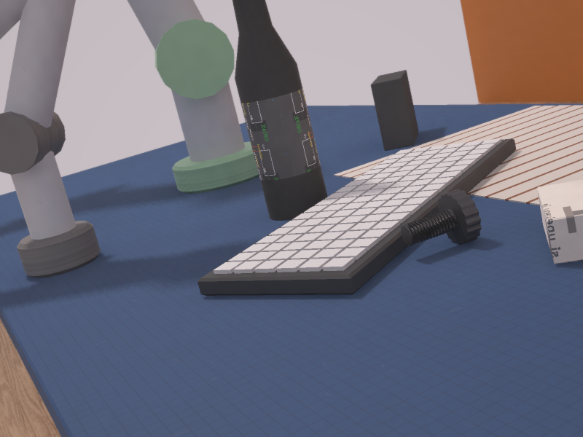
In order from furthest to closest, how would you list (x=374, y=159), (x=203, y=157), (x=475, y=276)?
(x=203, y=157)
(x=374, y=159)
(x=475, y=276)

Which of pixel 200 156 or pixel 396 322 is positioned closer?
pixel 396 322

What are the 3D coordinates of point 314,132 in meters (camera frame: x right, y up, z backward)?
(0.035, 0.132, -1.253)

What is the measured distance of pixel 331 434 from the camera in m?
0.368

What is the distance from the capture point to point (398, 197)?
67.9cm

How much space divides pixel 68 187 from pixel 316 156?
66.1 centimetres

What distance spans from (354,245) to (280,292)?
6.3 centimetres

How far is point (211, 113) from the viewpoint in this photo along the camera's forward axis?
0.993 m

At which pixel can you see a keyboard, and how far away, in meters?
(355, 224), 0.632 meters

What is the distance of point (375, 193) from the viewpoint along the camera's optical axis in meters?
0.709

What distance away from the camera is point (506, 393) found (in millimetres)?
367

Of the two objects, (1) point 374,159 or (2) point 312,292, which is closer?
(2) point 312,292

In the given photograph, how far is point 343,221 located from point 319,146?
493 mm

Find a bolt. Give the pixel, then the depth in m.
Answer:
(448, 221), 0.570 m

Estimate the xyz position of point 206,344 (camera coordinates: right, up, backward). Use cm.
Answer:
(-5.3, -7.9, -51.1)

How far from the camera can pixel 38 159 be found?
75.1cm

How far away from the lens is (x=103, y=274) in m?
0.735

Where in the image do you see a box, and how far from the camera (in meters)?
(395, 110), 0.963 meters

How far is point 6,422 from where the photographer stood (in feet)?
8.348

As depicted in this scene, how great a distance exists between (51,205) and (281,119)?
0.234 meters
